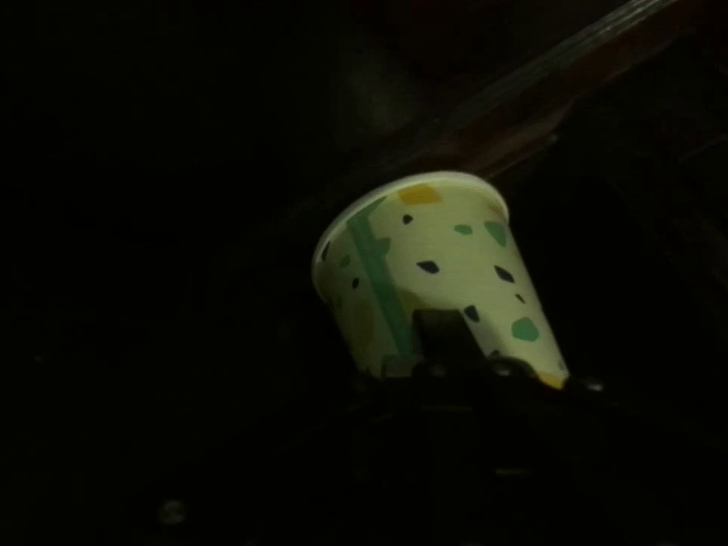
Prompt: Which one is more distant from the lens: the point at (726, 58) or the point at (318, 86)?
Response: The point at (726, 58), by depth.

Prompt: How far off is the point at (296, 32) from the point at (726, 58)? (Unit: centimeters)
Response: Around 16.5cm, point to point.

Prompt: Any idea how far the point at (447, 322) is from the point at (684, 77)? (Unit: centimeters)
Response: Close to 12.6cm.

